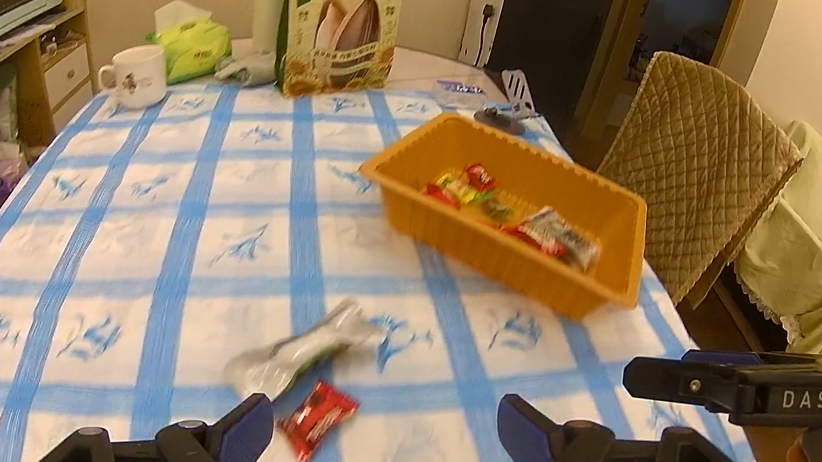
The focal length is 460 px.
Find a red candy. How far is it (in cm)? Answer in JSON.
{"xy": [317, 420], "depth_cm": 29.0}
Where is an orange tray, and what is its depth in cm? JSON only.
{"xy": [527, 273], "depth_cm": 39.8}
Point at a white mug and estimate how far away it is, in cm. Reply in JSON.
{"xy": [137, 76], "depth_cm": 55.1}
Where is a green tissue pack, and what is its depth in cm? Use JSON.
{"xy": [192, 45], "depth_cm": 65.1}
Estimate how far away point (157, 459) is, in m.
0.084
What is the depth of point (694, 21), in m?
3.051
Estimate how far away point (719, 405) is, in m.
0.160
